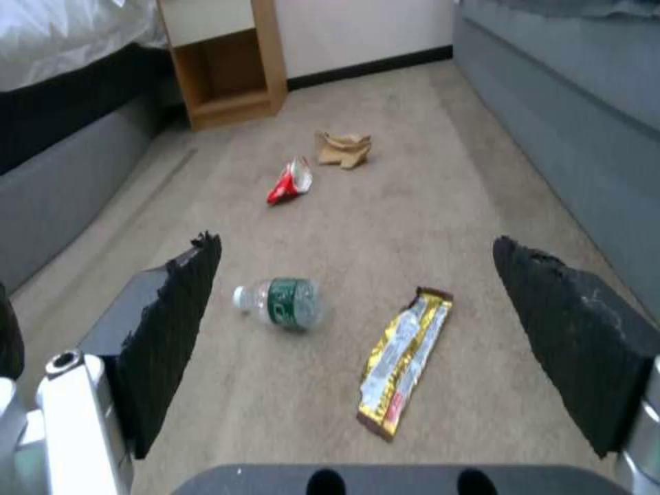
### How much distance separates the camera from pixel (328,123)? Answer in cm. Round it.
126cm

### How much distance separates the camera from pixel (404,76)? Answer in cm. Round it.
153cm

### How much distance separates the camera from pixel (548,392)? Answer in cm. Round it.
40cm

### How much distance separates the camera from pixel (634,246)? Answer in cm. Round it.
47cm

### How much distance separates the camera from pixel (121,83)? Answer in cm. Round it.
123cm

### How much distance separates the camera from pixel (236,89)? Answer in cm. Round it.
164cm

